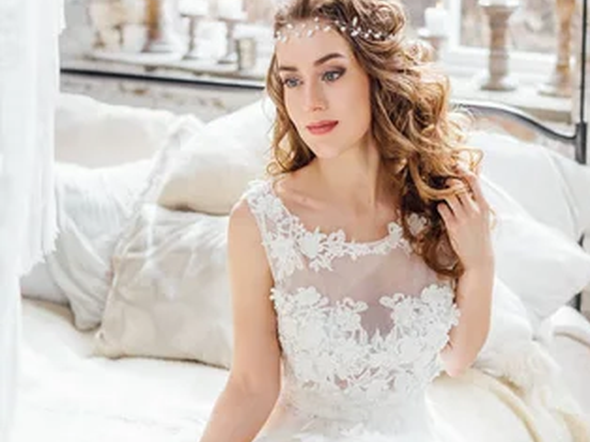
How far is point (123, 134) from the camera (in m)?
3.580
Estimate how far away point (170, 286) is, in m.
2.908
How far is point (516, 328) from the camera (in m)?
2.709
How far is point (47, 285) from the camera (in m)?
3.158
